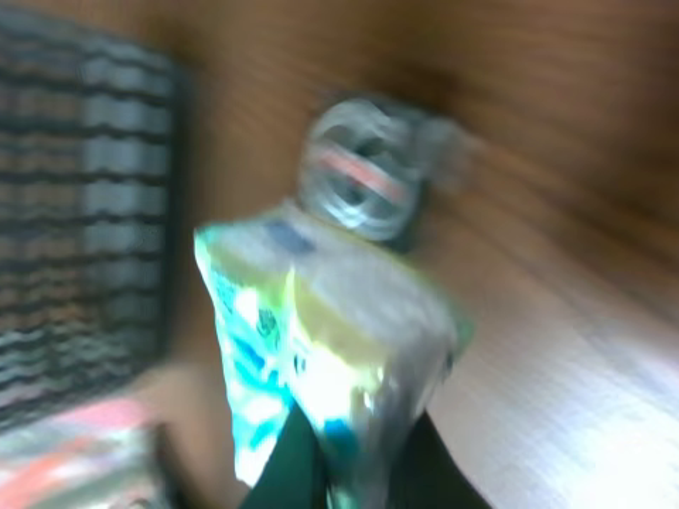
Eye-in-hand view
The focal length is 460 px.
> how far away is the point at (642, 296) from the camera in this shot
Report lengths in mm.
Depth: 140 millimetres.
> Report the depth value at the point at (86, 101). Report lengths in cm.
The camera is 34.4 centimetres from the point at (86, 101).
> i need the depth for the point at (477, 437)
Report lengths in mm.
194 millimetres, roughly.
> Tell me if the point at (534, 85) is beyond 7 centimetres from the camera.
yep
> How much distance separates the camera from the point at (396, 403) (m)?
The camera is 0.062 metres from the point at (396, 403).
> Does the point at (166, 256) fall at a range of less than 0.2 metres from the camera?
nope
